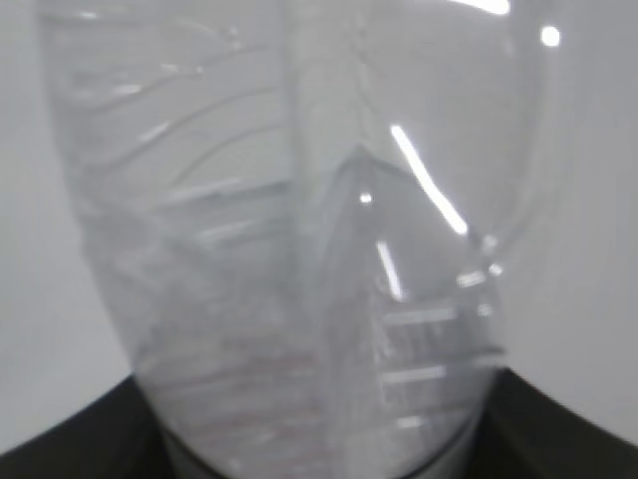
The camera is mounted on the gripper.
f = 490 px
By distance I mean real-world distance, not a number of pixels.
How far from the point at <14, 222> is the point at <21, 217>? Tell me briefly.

approx 0.2 in

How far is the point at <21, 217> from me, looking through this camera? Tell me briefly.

Close to 10.9 in.

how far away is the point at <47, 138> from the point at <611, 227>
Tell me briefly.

It comes to 13.5 in.

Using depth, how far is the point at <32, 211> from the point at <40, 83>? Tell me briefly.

Roughly 3.3 in in a straight line.

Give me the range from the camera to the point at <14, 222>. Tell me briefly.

I'd say 10.8 in.

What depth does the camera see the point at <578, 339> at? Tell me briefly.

Close to 10.7 in.

